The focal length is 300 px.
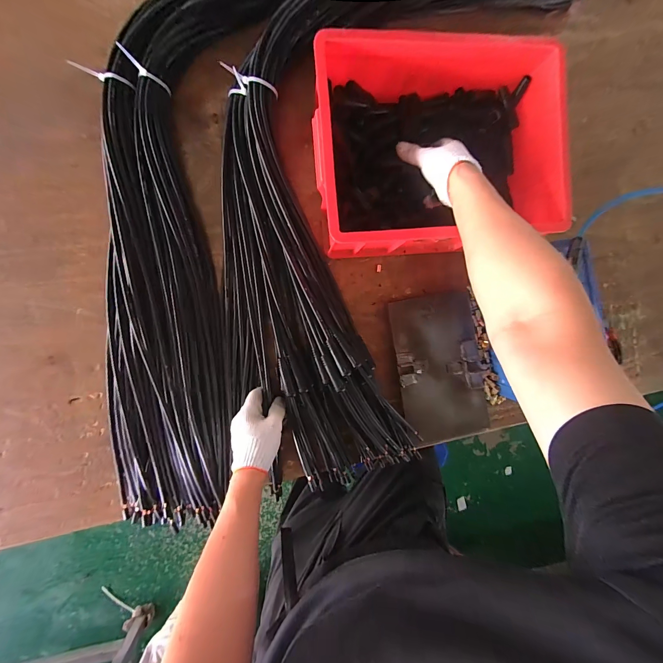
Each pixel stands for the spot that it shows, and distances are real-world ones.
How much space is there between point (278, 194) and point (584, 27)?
76.5cm

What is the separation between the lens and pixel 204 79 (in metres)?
0.532

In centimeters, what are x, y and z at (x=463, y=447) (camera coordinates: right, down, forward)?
(66.0, 58.3, 148.6)

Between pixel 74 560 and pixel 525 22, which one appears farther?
pixel 74 560

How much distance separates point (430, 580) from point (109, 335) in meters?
0.584

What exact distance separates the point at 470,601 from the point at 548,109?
2.235ft

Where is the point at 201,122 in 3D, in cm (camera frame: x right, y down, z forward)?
(-24.0, -38.5, 54.8)

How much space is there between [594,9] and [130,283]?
1.094 m

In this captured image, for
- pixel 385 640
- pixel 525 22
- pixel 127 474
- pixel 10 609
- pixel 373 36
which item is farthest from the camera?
pixel 10 609

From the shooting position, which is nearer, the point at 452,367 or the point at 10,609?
the point at 452,367

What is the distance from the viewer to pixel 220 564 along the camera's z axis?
14.20 inches

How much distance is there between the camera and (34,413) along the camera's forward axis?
1.704 ft

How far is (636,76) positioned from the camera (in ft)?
2.186

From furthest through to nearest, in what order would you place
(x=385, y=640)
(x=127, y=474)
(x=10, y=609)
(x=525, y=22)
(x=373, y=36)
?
(x=10, y=609), (x=525, y=22), (x=127, y=474), (x=373, y=36), (x=385, y=640)

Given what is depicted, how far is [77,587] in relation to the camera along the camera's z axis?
128.8 centimetres

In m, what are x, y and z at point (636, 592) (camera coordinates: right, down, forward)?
(0.158, 0.135, 0.154)

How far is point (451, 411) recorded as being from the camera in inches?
23.35

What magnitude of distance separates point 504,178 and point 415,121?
0.673 feet

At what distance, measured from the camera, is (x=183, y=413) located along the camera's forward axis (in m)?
0.526

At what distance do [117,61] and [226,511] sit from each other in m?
0.721

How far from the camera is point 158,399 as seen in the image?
524mm

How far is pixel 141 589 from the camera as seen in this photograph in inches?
51.56
